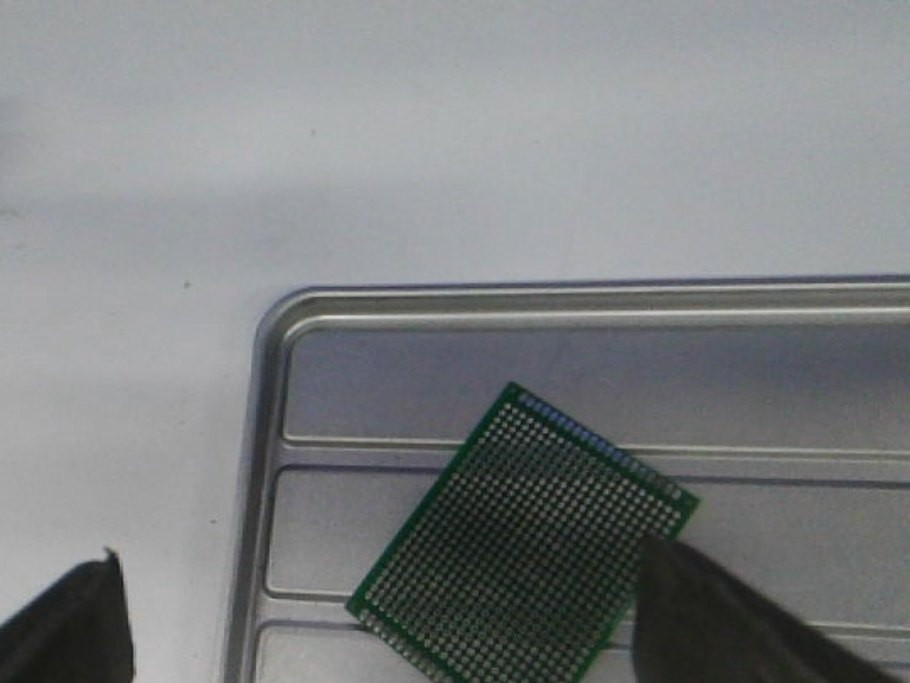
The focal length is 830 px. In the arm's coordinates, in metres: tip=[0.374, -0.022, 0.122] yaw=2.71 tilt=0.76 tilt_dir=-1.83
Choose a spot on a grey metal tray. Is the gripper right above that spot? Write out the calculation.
Grey metal tray: at (759, 392)
Spot straight below the gripper: (459, 665)
Gap right in the image ≈ 0.087 m
Gap up in the image ≈ 0.069 m
Image right, in the arm's axes = (cos(yaw), sin(yaw)) = (cos(2.71), sin(2.71)) = (-0.908, 0.418)
Image up, in the arm's axes = (-sin(yaw), cos(yaw)) = (-0.418, -0.908)
Move = gap right * image right + gap up * image up = 0.087 * (-0.908, 0.418) + 0.069 * (-0.418, -0.908) = (-0.108, -0.026) m
New position = tip + move = (0.374, -0.022) + (-0.108, -0.026) = (0.266, -0.048) m
Length of the move = sqrt((-0.108)^2 + (-0.026)^2) = 0.111 m
Lined up (within 0.02 m)? 0.111 >= 0.02, so no
